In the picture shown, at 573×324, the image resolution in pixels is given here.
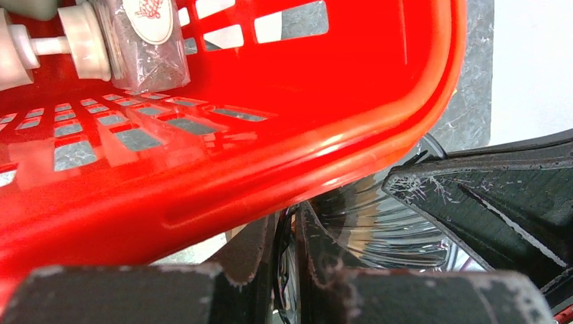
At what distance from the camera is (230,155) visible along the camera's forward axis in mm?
64

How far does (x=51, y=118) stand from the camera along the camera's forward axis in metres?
0.148

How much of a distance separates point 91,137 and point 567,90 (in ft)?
1.985

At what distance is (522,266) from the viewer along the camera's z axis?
0.464ft

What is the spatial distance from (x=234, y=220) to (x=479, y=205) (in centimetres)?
13.2

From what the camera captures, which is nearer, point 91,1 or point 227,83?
point 227,83

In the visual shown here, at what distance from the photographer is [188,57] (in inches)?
6.71

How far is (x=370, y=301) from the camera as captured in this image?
0.031 m

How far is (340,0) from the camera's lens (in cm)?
8.8

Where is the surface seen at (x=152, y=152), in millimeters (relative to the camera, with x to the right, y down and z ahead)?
(-30, -2, 73)

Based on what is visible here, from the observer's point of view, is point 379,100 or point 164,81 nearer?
point 379,100

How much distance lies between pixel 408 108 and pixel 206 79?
0.107 m

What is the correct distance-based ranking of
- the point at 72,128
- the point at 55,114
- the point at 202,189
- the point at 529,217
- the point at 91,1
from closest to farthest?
1. the point at 202,189
2. the point at 72,128
3. the point at 529,217
4. the point at 55,114
5. the point at 91,1

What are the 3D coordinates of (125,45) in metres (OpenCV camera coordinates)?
(-0.070, -0.051, 0.143)

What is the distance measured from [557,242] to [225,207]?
0.142 meters

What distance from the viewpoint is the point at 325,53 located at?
9.7 cm

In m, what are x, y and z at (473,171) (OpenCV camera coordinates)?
(0.085, 0.004, 0.146)

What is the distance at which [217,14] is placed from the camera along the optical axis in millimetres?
142

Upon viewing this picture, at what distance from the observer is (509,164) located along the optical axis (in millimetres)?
135

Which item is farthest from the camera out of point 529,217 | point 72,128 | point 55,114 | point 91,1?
point 91,1

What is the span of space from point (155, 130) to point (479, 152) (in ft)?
0.460
